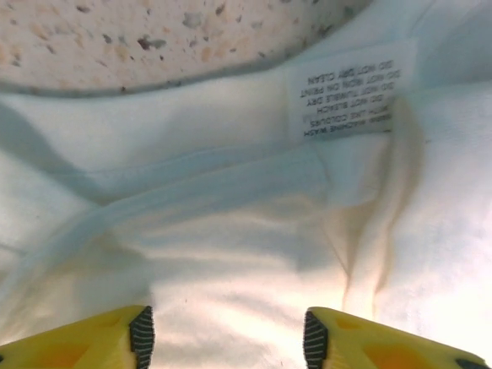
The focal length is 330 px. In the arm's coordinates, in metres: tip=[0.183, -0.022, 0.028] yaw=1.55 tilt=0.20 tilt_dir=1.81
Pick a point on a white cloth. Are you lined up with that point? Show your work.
White cloth: at (174, 200)
Where the gripper would land: (215, 280)
Gap right in the image ≈ -0.012 m
Gap up in the image ≈ 0.031 m
Image right, in the arm's axes = (cos(yaw), sin(yaw)) = (cos(1.55), sin(1.55)) = (0.021, 1.000)
Image up, in the arm's axes = (-sin(yaw), cos(yaw)) = (-1.000, 0.021)
Move = gap right × image right + gap up × image up = -0.012 × (0.021, 1.000) + 0.031 × (-1.000, 0.021) = (-0.031, -0.011) m
New position = tip + move = (0.183, -0.022) + (-0.031, -0.011) = (0.152, -0.033) m
Length of the move = √((-0.031)² + (-0.011)²) = 0.033 m
Lined up (within 0.02 m)? 0.033 ≥ 0.02, so no
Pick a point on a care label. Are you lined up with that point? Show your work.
Care label: at (341, 94)
Where the gripper would land: (215, 280)
Gap right in the image ≈ 0.037 m
Gap up in the image ≈ 0.060 m
Image right, in the arm's axes = (cos(yaw), sin(yaw)) = (cos(1.55), sin(1.55)) = (0.021, 1.000)
Image up, in the arm's axes = (-sin(yaw), cos(yaw)) = (-1.000, 0.021)
Move = gap right × image right + gap up × image up = 0.037 × (0.021, 1.000) + 0.060 × (-1.000, 0.021) = (-0.059, 0.038) m
New position = tip + move = (0.183, -0.022) + (-0.059, 0.038) = (0.124, 0.016) m
Length of the move = √((-0.059)² + 0.038²) = 0.070 m
Lined up (within 0.02 m)? 0.070 ≥ 0.02, so no
